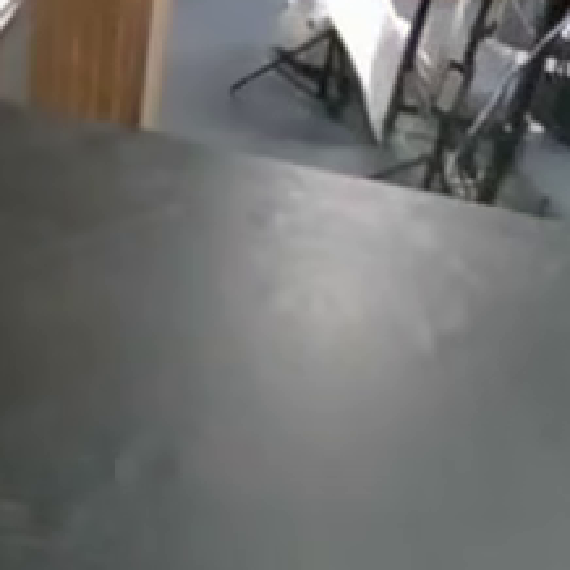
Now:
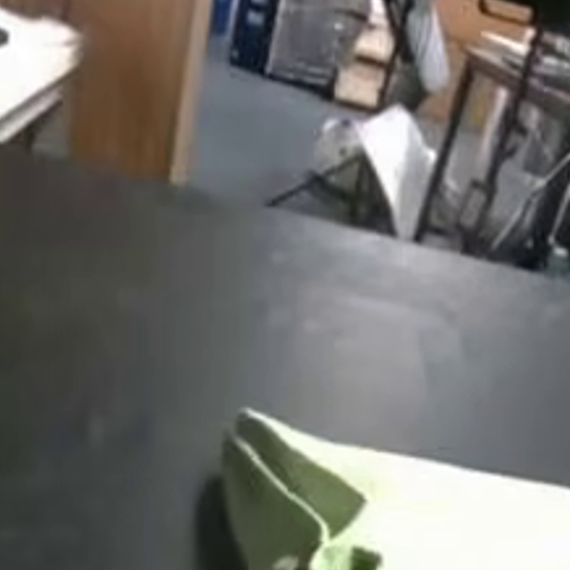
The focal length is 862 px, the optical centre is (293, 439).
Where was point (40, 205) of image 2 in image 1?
[28, 177]
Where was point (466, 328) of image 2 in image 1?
[472, 295]
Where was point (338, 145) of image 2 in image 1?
[306, 17]
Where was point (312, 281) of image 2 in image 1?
[314, 250]
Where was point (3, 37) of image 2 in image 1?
out of view
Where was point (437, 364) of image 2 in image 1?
[447, 345]
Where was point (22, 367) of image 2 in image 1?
[40, 394]
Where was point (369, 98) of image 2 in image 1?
out of view
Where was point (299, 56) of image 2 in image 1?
out of view
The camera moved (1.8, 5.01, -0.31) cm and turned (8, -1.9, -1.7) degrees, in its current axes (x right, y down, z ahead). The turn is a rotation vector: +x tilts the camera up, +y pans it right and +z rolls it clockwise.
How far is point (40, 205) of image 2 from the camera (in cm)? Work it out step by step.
Same point in image 1: (28, 177)
Lens distortion: small
Corrected for the turn = (28, 177) rotated by (-8, 1.9, 1.7) degrees = (73, 299)
Shift in y = 299 - 205 = 94 px
Pixels from centre = 299 - 439 = -140 px
Depth = (focal length * move down - pixels from centre * move ahead) / shift = (862 * 5.01 - (-140) * (-0.31)) / 94 = (4318.62 - 43.4) / 94 = 4275.22 / 94 = 45.5 cm
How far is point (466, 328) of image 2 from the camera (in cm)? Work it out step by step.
Same point in image 1: (472, 295)
Lens distortion: small
Corrected for the turn = (472, 295) rotated by (-8, 1.9, 1.7) degrees = (502, 422)
Shift in y = 422 - 328 = 94 px
Pixels from centre = 422 - 439 = -17 px
Depth = (focal length * move down - pixels from centre * move ahead) / shift = (862 * 5.01 - (-17) * (-0.31)) / 94 = (4318.62 - 5.27) / 94 = 4313.35 / 94 = 45.9 cm
